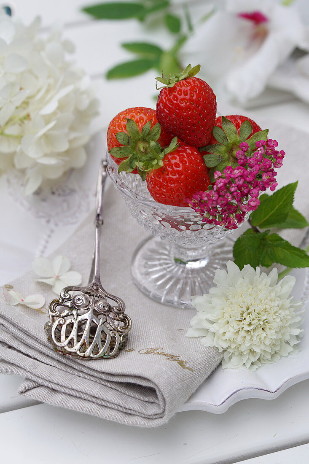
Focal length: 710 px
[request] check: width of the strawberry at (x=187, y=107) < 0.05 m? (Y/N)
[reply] Y
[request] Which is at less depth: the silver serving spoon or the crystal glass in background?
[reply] the silver serving spoon
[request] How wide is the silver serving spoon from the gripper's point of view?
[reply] approx. 0.045 m
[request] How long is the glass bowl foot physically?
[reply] approx. 0.066 m
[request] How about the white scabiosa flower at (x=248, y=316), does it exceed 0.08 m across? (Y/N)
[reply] N
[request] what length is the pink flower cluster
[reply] approx. 0.056 m
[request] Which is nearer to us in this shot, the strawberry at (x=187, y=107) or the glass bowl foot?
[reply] the strawberry
